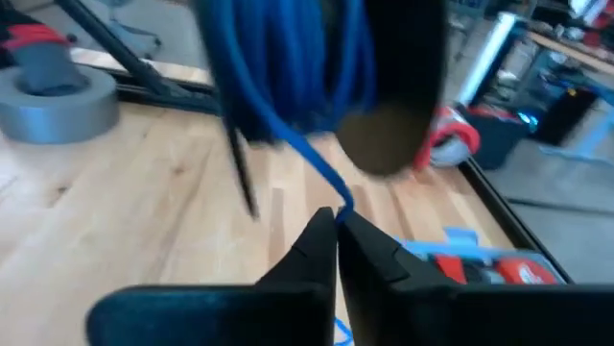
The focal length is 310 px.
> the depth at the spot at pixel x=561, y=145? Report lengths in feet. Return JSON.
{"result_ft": 9.8}
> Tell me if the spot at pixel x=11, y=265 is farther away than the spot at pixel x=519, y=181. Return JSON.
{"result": false}
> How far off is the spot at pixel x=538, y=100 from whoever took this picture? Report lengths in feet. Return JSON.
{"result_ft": 9.6}
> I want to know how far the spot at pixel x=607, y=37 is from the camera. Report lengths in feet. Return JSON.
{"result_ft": 9.6}
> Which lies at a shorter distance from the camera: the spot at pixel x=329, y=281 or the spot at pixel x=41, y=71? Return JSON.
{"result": "spot at pixel x=329, y=281"}
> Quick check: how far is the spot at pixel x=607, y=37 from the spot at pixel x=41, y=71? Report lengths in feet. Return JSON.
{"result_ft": 14.0}
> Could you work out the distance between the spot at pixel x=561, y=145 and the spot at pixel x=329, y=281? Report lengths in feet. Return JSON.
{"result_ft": 12.6}
